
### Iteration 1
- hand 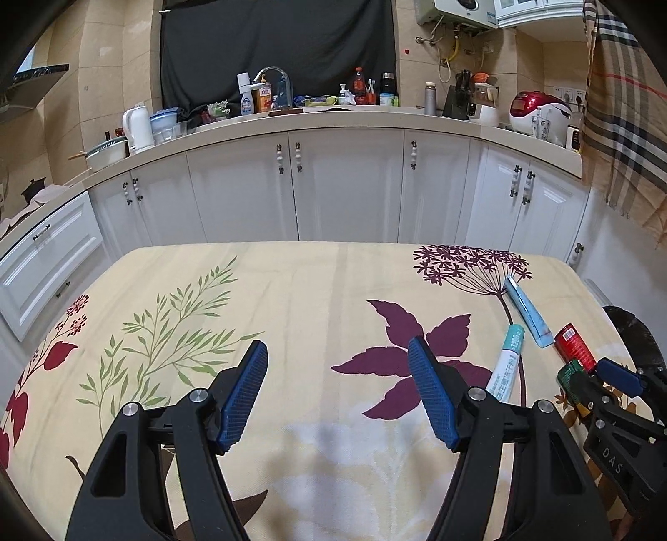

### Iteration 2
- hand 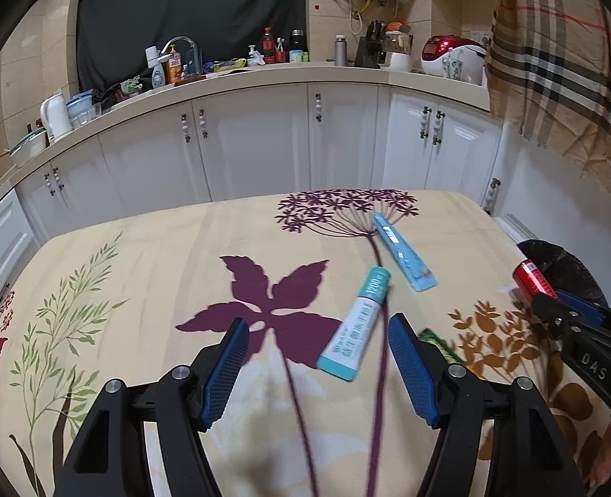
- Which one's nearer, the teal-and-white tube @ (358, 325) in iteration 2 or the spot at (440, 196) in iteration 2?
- The teal-and-white tube @ (358, 325) in iteration 2
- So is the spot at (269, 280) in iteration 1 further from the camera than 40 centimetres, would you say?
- No
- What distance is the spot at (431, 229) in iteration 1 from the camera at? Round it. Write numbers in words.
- One hundred eleven centimetres
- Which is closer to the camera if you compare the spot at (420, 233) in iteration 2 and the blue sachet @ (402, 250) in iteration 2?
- The blue sachet @ (402, 250) in iteration 2
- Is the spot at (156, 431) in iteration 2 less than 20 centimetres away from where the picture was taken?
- Yes
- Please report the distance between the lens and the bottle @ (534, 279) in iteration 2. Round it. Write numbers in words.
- Fourteen centimetres
